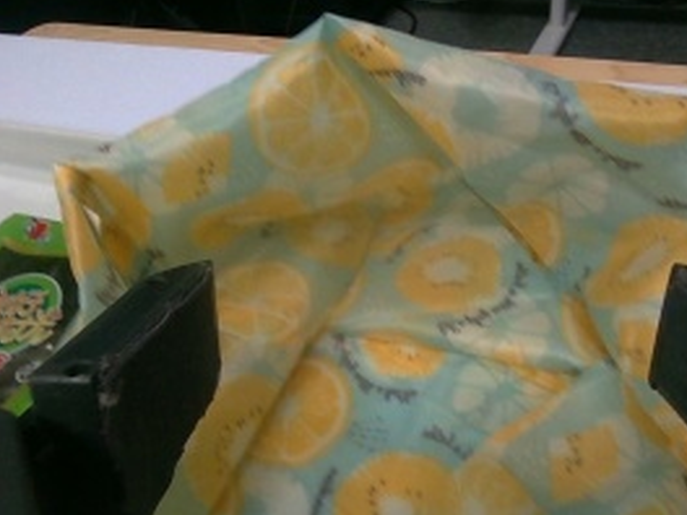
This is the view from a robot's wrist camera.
What depth would a depth sensor at the camera report for point 448,185? No need to be exact. -> around 24 centimeters
How much distance separates the camera from point 594,430? No need to be exact. -> around 18 centimeters
ok so point 105,399 and point 329,357, which one is further away from the camera in this shot -> point 329,357
Taking point 92,290 as the closer one, how much farther is point 472,362? No need to be exact. -> around 7 centimeters
Camera distance of point 162,250? No need to be exact. -> around 22 centimeters
how far is point 594,430 from point 105,399 in real life
No need to be exact. -> around 17 centimeters
